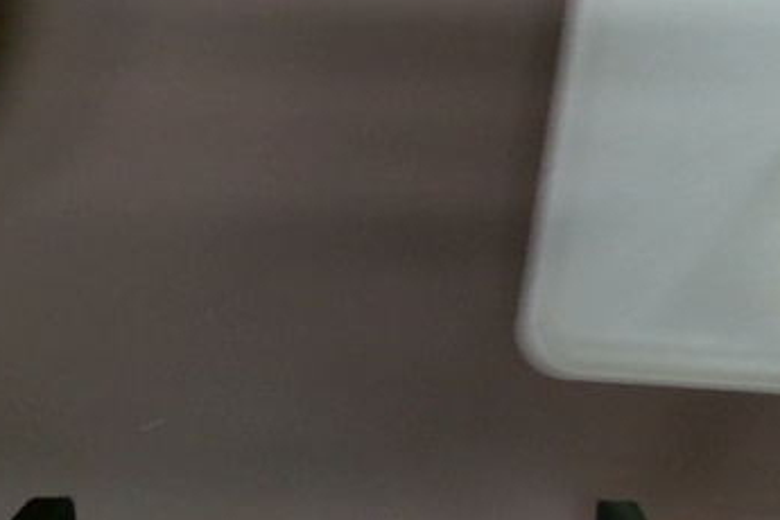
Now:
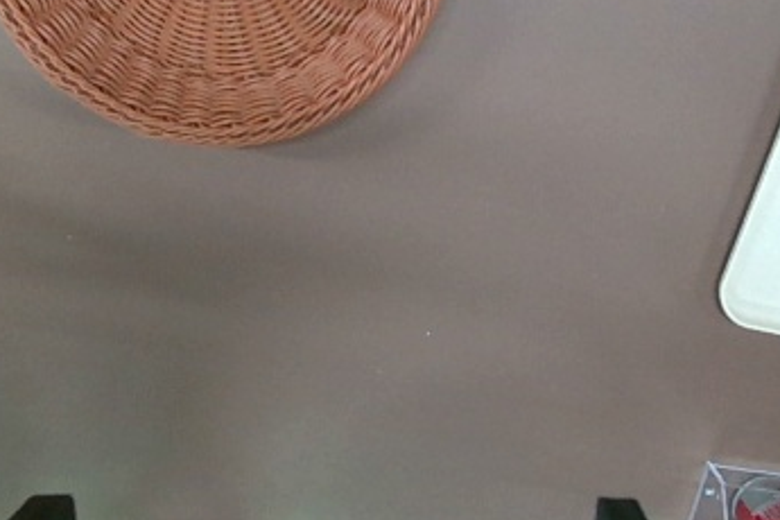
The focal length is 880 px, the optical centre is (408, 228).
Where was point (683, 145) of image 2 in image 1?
[428, 141]
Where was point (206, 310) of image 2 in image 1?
out of view
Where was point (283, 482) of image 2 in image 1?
out of view
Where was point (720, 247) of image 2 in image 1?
[515, 272]
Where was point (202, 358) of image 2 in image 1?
out of view
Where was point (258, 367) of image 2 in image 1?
out of view
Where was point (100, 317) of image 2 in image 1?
out of view
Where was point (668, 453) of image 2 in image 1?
out of view
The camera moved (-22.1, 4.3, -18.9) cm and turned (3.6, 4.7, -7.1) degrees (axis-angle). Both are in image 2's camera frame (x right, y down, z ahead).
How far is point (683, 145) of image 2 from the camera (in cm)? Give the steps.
Same point in image 1: (428, 141)
Lens distortion: small
With the camera's turn undone = (428, 141) rotated by (-3.6, -4.7, 7.1) degrees = (363, 195)
Disparity in x = 363 - 683 = -320 px
Pixels from centre = 363 - 408 = -45 px
Depth = (focal length * move right - pixels from centre * move ahead) / disparity = (880 * (-22.1) - (-45) * (-18.9)) / (-320) = (-19448 - 850.5) / (-320) = -20298.5 / (-320) = 63.4 cm
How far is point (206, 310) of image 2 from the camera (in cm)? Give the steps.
Same point in image 1: out of view, so can't triangulate
Depth: about 66.2 cm
